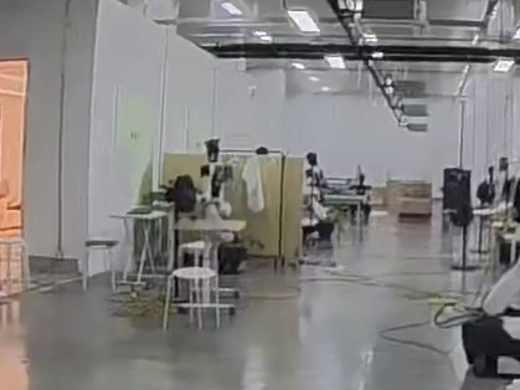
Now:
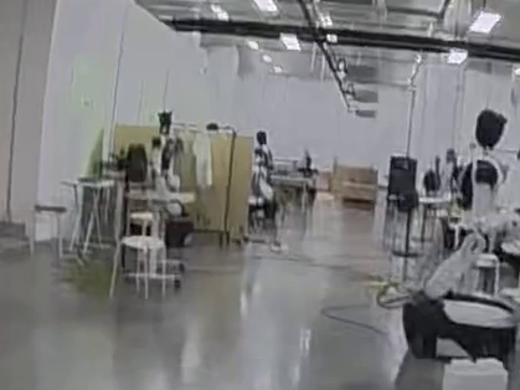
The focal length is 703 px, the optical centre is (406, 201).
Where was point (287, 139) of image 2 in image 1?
[338, 158]
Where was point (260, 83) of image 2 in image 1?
[307, 104]
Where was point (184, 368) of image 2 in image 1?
out of view
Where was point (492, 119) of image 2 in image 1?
out of view
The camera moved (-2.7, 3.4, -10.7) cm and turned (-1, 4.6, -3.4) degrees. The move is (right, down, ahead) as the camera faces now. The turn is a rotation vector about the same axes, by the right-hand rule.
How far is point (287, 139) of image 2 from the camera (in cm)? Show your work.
In image 1: (338, 158)
Lens distortion: small
With the camera's turn undone = (338, 158) rotated by (1, -4.6, 3.4) degrees = (283, 139)
Disparity in x = 283 - 287 = -4 px, too small to triangulate
Depth ≈ 763.5 cm
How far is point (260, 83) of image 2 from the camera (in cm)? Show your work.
In image 1: (307, 104)
Lens distortion: small
With the camera's turn undone = (307, 104) rotated by (1, -4.6, 3.4) degrees = (255, 82)
Disparity in x = 255 - 260 = -5 px, too small to triangulate
Depth ≈ 760.3 cm
